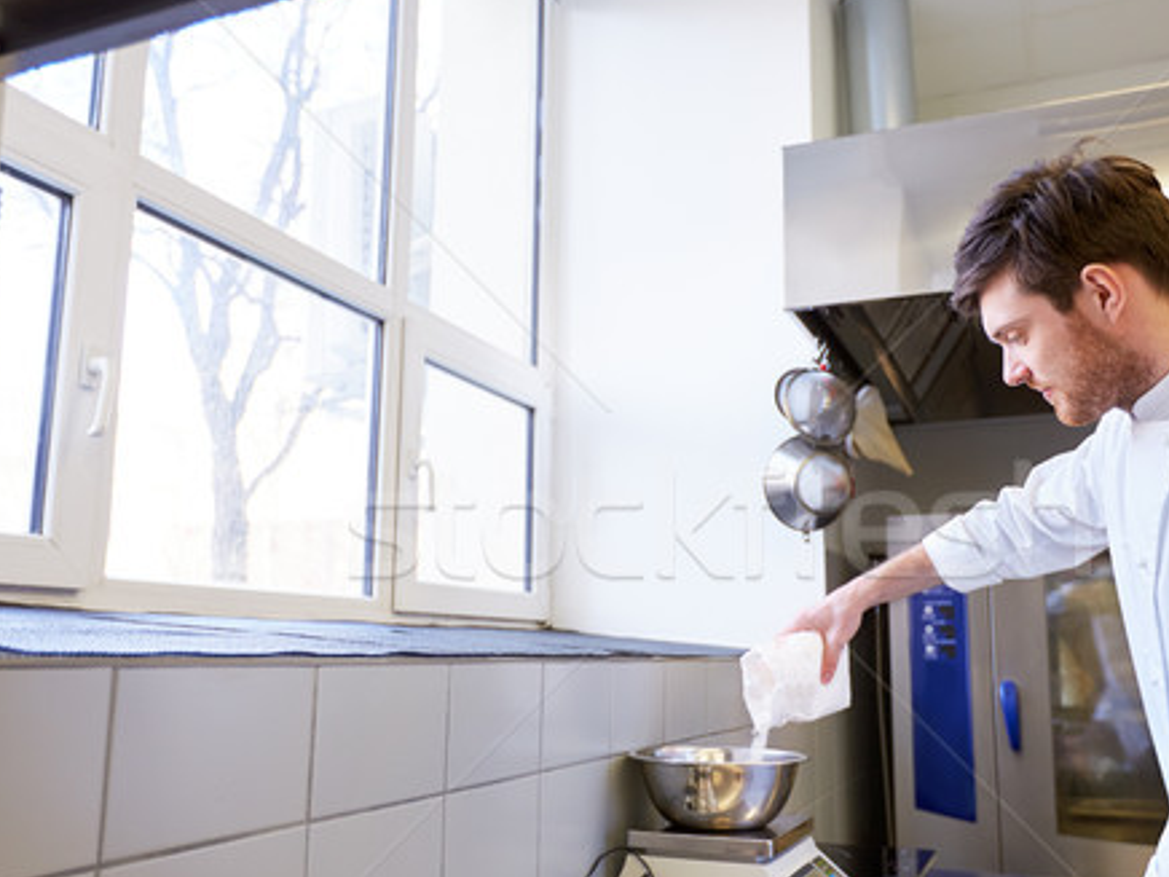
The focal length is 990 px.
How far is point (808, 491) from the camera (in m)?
1.96
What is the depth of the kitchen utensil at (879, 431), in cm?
225.4
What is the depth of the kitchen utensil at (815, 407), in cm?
193.4
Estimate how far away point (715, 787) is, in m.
1.20
